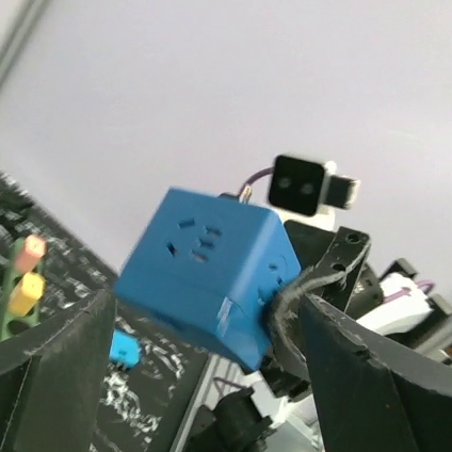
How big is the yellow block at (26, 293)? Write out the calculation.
True span ≈ 6.3 cm
Edges: (12, 313), (40, 275)
Span in the image = √((40 − 12)² + (313 − 275)²) = 47 px
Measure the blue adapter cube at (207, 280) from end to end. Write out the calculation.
True span ≈ 6.1 cm
Edges: (182, 337), (242, 203)
Span in the image = √((242 − 182)² + (337 − 203)²) = 147 px
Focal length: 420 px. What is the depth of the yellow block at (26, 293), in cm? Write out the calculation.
Distance = focal length × true span ÷ span in the image = 420 × 6.3 ÷ 47 = 56.3 cm
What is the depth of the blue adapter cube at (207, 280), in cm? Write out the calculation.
Distance = focal length × true span ÷ span in the image = 420 × 6.1 ÷ 147 = 17.4 cm
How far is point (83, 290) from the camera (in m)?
0.766
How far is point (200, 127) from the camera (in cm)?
81.1
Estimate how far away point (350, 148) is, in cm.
76.8
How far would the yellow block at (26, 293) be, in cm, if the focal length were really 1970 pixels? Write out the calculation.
Distance = focal length × true span ÷ span in the image = 1970 × 6.3 ÷ 47 = 264.1 cm
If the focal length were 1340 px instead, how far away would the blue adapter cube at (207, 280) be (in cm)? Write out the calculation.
Distance = focal length × true span ÷ span in the image = 1340 × 6.1 ÷ 147 = 55.6 cm
